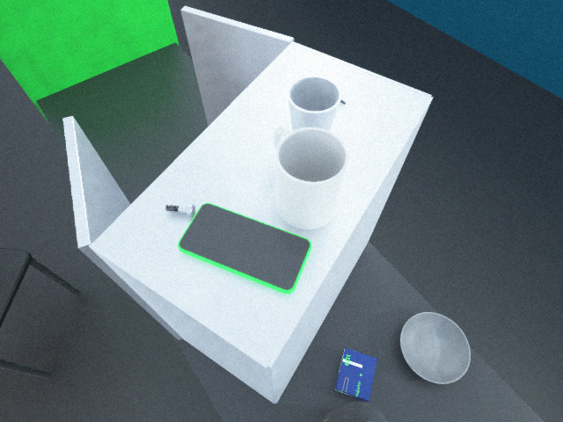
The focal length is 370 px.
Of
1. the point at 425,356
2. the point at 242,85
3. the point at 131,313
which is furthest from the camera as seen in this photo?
the point at 131,313

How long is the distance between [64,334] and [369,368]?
1582mm

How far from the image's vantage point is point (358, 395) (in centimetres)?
76.0

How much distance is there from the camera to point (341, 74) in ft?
1.904

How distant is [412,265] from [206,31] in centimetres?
162.9

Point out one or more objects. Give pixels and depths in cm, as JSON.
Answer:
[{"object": "bolt", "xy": [182, 209], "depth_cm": 43.9}, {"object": "cup", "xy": [313, 99], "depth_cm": 48.7}, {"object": "box", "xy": [355, 374], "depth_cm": 78.0}, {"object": "bowl", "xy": [435, 347], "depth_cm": 83.4}]

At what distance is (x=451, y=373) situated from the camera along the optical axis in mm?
795

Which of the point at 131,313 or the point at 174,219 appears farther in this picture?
the point at 131,313

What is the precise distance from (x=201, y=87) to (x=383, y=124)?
0.460 m

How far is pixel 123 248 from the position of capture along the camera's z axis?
1.394 ft

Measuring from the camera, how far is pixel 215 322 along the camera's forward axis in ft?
1.252

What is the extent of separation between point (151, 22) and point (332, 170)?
1184mm

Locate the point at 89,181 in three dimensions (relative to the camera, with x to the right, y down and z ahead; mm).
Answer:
(-263, -40, 507)

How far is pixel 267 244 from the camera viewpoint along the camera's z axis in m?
0.418

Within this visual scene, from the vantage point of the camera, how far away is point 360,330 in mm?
858

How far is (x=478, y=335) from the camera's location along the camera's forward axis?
176.1 cm

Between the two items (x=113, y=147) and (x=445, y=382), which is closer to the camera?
(x=445, y=382)

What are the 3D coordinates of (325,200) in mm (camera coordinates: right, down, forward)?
(47, -12, 389)
